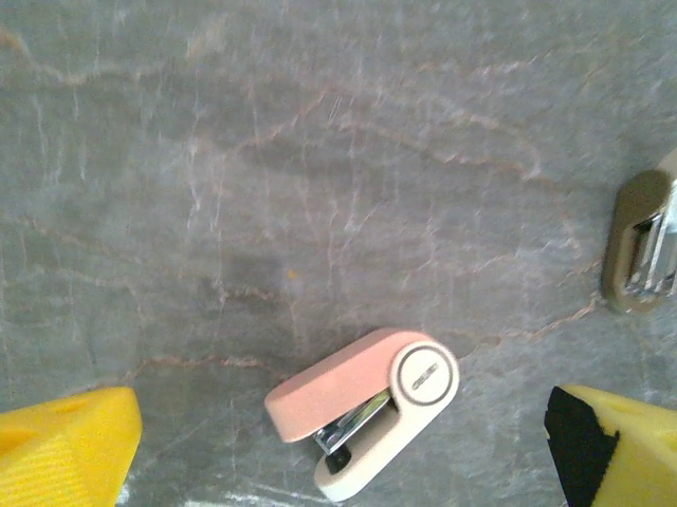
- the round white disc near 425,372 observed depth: 14.7 centimeters
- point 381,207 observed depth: 17.8 centimeters
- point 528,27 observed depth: 20.1 centimeters
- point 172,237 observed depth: 15.9 centimeters
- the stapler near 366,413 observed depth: 14.6 centimeters
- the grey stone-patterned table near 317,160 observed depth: 17.3 centimeters
